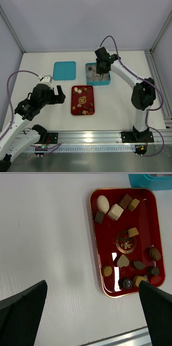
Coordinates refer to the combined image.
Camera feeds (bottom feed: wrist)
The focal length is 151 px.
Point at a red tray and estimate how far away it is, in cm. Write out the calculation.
Location: (145, 224)
Edge pixels: (120, 188), (136, 292)
Span in pixels = √((136 - 120)² + (292 - 188)²) = 105 px
Physical span ≈ 23.7 cm
Depth = focal length · physical span / span in pixels = 151 · 23.7 / 105 = 34.1 cm
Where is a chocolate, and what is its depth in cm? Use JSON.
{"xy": [115, 211], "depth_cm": 33.0}
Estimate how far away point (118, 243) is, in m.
0.349
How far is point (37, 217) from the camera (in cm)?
30.0
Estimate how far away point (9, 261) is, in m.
0.286
